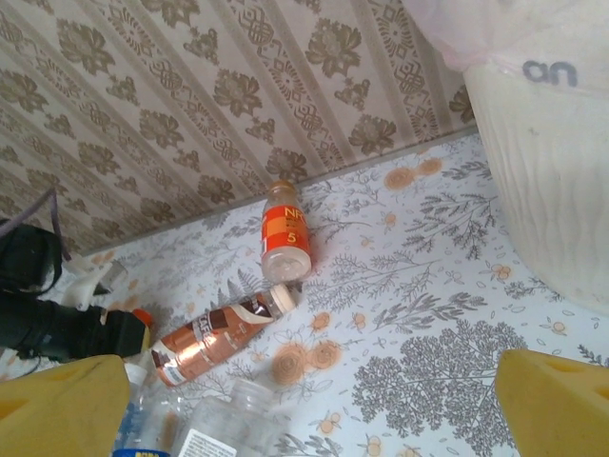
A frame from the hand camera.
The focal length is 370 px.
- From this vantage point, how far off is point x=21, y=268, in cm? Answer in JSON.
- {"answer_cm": 37.5}
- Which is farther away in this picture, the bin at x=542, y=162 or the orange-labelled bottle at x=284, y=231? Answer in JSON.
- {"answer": "orange-labelled bottle"}
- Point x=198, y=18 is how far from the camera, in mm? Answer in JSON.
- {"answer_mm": 425}
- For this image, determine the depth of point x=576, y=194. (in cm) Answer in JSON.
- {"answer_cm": 20.0}
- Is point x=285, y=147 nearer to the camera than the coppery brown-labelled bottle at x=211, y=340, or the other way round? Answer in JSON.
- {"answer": "coppery brown-labelled bottle at x=211, y=340"}
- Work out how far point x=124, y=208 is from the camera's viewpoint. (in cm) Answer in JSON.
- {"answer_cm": 70.1}
